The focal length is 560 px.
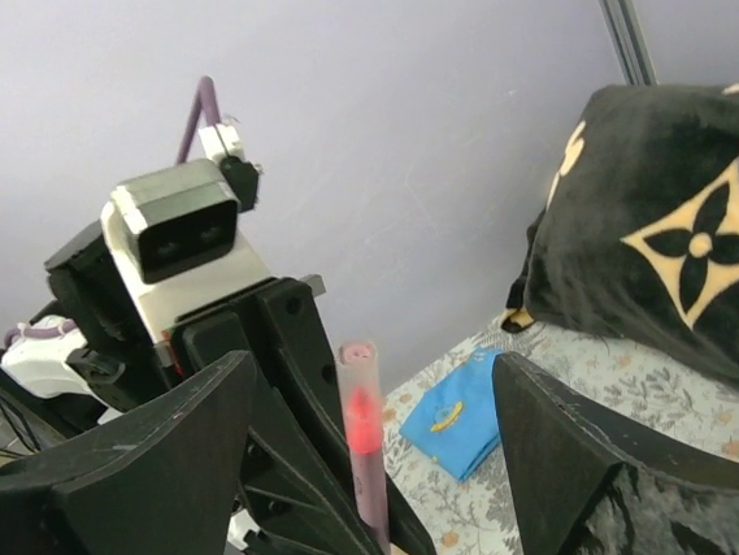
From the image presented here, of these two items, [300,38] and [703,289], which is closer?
[703,289]

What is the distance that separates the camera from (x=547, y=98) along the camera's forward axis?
848 mm

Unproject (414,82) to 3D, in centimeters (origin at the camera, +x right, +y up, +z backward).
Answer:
(6.3, 27.0, -78.5)

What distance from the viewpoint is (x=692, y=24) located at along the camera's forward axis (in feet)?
2.406

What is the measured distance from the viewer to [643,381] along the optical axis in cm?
64.3

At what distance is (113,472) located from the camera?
71 millimetres

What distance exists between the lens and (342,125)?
0.775m

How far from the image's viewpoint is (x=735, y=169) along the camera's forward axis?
49.4 cm

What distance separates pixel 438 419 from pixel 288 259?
1.011 ft

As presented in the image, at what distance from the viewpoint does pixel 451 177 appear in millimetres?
847

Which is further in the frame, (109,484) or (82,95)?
(82,95)

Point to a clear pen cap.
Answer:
(360, 390)

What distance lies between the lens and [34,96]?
26.08 inches

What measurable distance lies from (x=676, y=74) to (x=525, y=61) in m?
0.219

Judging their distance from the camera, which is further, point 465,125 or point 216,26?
point 465,125

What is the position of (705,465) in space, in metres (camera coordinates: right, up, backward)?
(0.044, -0.025, -0.072)

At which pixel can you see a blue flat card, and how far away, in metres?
[457, 413], 0.738 metres

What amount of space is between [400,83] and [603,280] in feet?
1.252

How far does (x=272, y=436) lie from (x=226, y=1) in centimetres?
63.0
